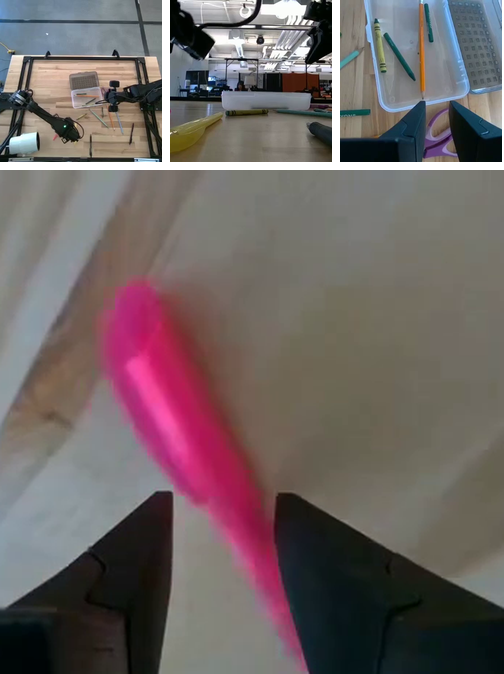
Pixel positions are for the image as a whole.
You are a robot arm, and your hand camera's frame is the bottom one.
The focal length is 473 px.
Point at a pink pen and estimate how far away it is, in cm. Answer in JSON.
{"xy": [162, 420], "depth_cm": 10.5}
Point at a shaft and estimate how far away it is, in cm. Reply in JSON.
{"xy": [245, 533], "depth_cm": 12.0}
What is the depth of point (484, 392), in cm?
9.6
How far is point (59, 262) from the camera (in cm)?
9.8
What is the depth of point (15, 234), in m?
0.096
